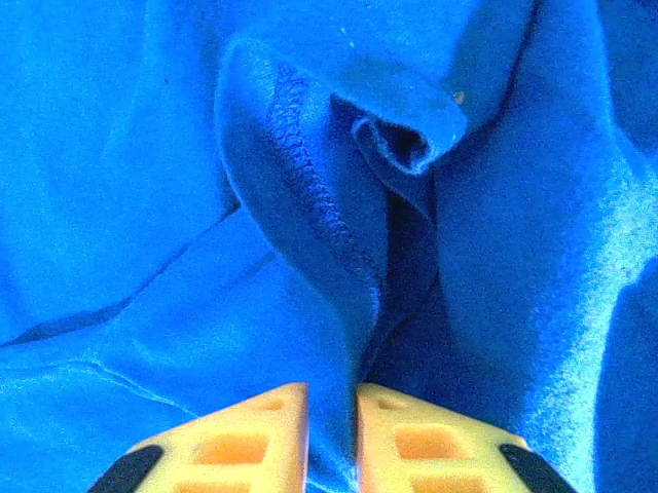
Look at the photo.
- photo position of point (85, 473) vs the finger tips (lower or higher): Lower.
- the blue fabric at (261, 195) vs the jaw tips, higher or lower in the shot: Higher.
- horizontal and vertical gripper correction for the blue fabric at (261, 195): Left 1.8 cm, up 4.0 cm.
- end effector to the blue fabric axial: 3.0 cm.
